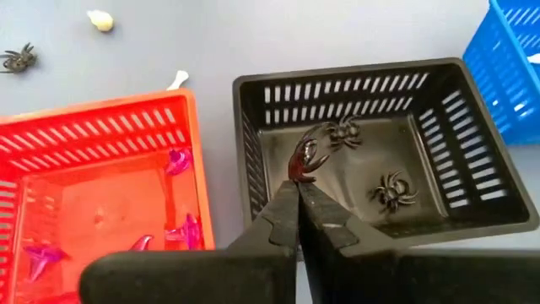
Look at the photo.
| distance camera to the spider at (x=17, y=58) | 23.7 centimeters |
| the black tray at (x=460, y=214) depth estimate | 18.2 centimeters |
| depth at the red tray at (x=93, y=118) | 16.7 centimeters |
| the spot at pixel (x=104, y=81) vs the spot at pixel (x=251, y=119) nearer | the spot at pixel (x=251, y=119) |
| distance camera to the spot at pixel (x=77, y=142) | 18.1 centimeters |
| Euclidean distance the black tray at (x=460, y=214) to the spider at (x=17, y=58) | 37.4 centimeters |
